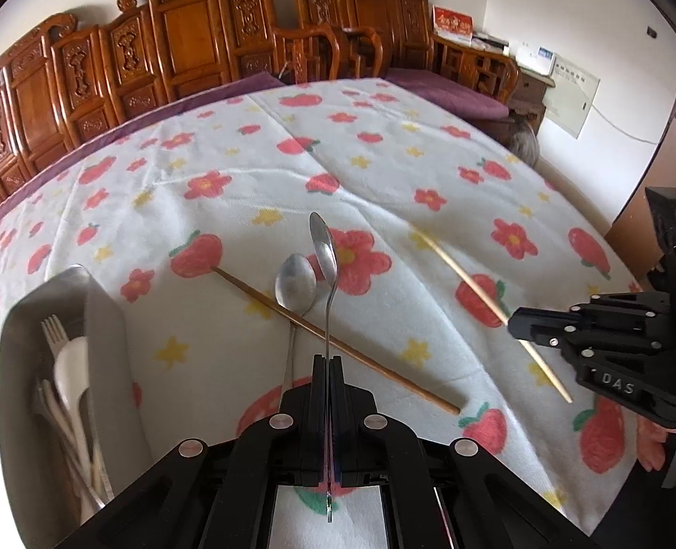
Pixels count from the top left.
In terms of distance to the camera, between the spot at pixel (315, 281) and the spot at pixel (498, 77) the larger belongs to the spot at pixel (498, 77).
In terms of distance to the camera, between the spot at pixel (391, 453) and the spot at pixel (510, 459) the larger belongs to the spot at pixel (510, 459).
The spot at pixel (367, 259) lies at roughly 9 inches from the camera.
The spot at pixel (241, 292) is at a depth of 8 inches.
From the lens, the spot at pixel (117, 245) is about 9 inches away.
